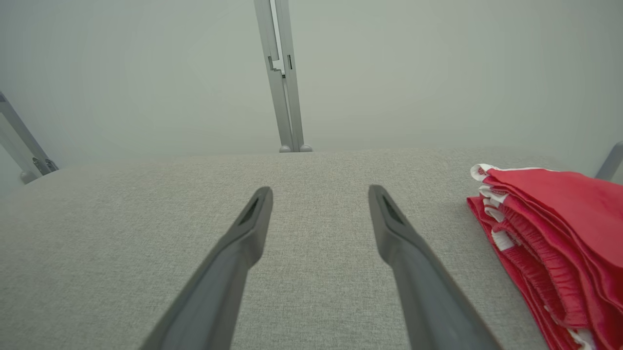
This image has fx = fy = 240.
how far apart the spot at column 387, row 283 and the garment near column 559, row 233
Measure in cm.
13.4 cm
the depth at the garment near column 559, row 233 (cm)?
16.4 cm
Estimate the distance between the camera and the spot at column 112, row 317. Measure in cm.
21.2 cm
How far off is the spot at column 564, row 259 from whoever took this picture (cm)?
15.7 cm
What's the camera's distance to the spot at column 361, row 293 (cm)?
21.2 cm
